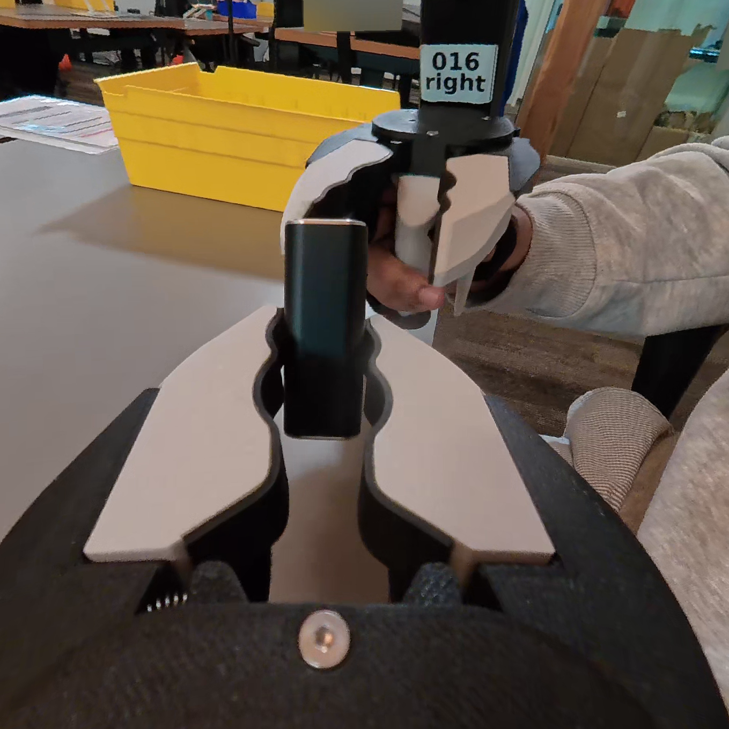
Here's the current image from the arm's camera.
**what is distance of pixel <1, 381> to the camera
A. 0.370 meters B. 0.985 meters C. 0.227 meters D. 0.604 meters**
C

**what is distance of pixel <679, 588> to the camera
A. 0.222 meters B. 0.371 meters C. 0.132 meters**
A

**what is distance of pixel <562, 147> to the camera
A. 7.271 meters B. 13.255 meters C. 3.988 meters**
C

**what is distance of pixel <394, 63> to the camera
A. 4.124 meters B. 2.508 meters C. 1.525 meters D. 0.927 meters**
C

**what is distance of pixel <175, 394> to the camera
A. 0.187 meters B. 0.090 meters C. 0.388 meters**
B

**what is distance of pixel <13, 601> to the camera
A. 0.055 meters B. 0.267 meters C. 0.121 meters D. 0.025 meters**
A

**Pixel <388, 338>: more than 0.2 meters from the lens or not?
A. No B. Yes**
A

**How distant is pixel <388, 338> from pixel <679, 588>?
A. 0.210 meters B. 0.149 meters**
A

